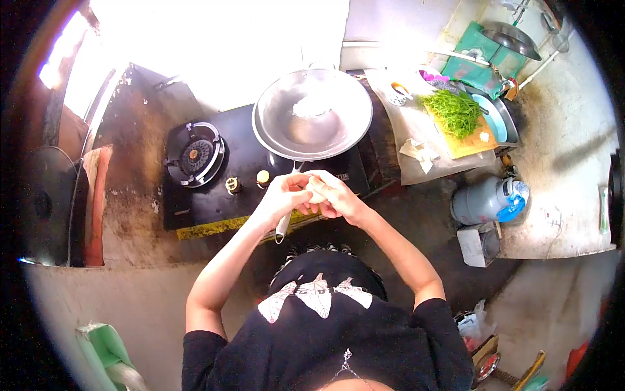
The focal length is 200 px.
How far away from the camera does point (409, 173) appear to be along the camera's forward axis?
61.6 centimetres

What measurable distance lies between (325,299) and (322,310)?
2.1 centimetres

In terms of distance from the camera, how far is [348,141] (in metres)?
0.52

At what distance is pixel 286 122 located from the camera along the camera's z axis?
0.62 meters

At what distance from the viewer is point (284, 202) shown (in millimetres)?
316

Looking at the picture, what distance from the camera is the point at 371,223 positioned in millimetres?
352

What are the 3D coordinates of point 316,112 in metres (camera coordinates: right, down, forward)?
(-0.013, -0.294, 0.633)

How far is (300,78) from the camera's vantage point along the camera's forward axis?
1.715ft

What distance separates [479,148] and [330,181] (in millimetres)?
747

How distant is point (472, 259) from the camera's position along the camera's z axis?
3.813 feet

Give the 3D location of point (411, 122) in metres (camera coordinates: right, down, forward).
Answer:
(0.343, -0.287, 0.661)

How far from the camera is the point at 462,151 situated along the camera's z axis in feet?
2.06

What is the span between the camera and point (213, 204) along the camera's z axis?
1.971 feet

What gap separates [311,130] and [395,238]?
1.406 feet

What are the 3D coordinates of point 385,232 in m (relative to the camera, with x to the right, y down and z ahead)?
(0.120, 0.063, 0.355)

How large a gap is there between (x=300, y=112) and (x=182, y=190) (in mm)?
490
